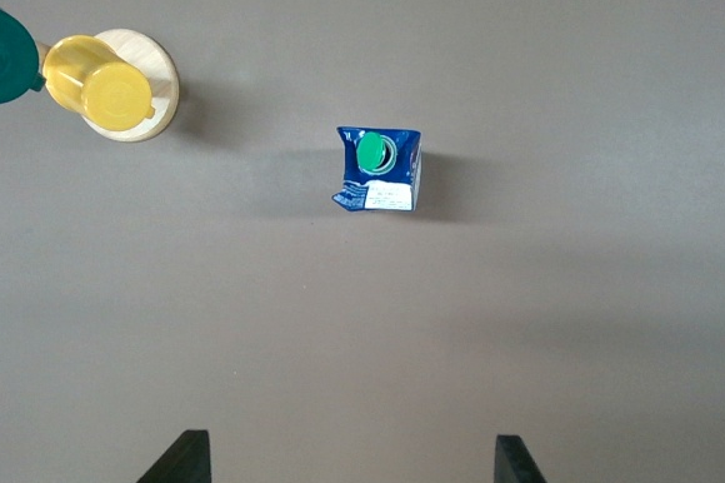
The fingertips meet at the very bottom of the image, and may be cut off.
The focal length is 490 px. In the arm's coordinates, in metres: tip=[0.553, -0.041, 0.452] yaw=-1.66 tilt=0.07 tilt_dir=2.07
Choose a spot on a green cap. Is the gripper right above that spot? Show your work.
Green cap: pixel (370, 147)
Where the gripper would land: (398, 280)
Error right in the picture ~ -0.013 m
Error up in the picture ~ 0.138 m
Picture right, in the arm's axes = (cos(yaw), sin(yaw)) = (cos(-1.66), sin(-1.66)) = (-0.089, -0.996)
Picture up, in the arm's axes = (-sin(yaw), cos(yaw)) = (0.996, -0.089)
Move = error right * picture right + error up * picture up = -0.013 * (-0.089, -0.996) + 0.138 * (0.996, -0.089) = (0.139, 0.001) m
Goal = tip + move = (0.553, -0.041) + (0.139, 0.001) = (0.692, -0.040) m
Length of the move = sqrt(0.139**2 + 0.001**2) = 0.139 m
Lined up (within 0.02 m)? 0.139 >= 0.02, so no
